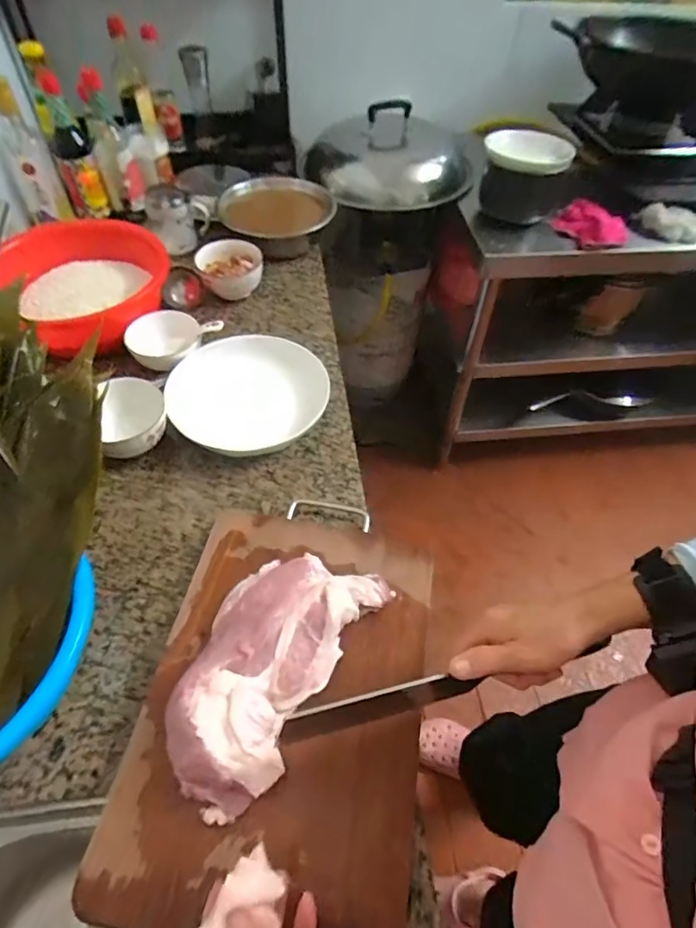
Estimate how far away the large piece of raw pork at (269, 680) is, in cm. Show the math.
Opposite edges: (366, 574), (209, 825)
Actual size ≈ 28.1 cm
Apparent size = √((366 - 209)² + (825 - 574)²) = 296 px
Focal length ≈ 500 px
Depth = focal length × actual size / apparent size = 500 × 28.1 / 296 = 47.5 cm
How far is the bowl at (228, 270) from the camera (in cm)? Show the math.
Opposite edges: (194, 265), (263, 265)
Actual size ≈ 12.1 cm
Apparent size = 263 - 194 = 69 px
Depth = focal length × actual size / apparent size = 500 × 12.1 / 69 = 87.7 cm
